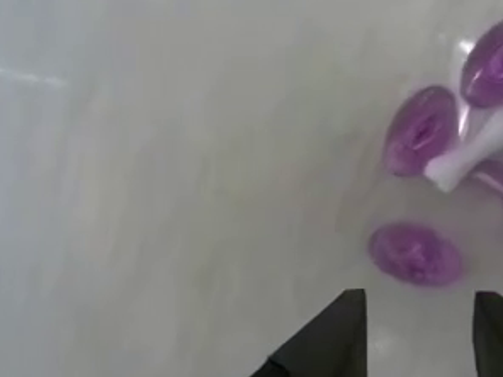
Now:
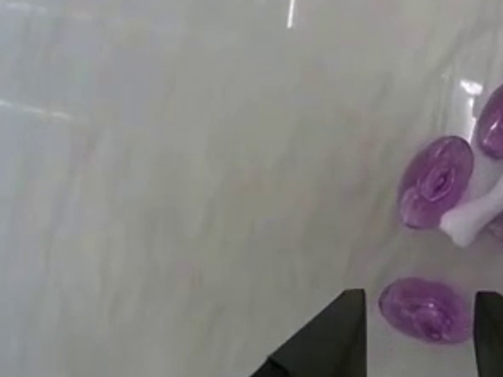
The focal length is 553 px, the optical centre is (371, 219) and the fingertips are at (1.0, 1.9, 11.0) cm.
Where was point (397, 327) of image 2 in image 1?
[386, 270]
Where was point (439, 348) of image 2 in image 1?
[426, 291]
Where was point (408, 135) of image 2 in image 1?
[395, 84]
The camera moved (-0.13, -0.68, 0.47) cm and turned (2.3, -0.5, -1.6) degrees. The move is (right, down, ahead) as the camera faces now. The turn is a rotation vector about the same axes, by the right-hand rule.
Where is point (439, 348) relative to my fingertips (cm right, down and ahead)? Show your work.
Same point in image 1: (426, 291)
Lens distortion: small
Corrected for the turn = (426, 291) rotated by (-2.3, 0.5, 1.6) degrees = (429, 315)
Parallax in y = 315 − 348 = -33 px
Pixels from centre = 315 − 219 = 96 px
Depth = (focal length × move down − pixels from centre × move ahead) / parallax = (553 × (-0.68) − 96 × 0.47) / (-33) = (-376.04 − 45.12) / (-33) = -421.16 / (-33) = 12.8 cm
Right of the camera = (x − centre x) × depth / focal length = (439 − 371) × 12.8 / 553 = 1.6 cm
Down from the camera = (y − centre y) × depth / focal length = (348 − 219) × 12.8 / 553 = 3.0 cm
Offset = (right, down, depth) − fingertips = (1.6, 3.0, 12.8) − (1.0, 1.9, 11.0) = (0.6, 1.1, 1.8) cm
Between the fingers? maybe
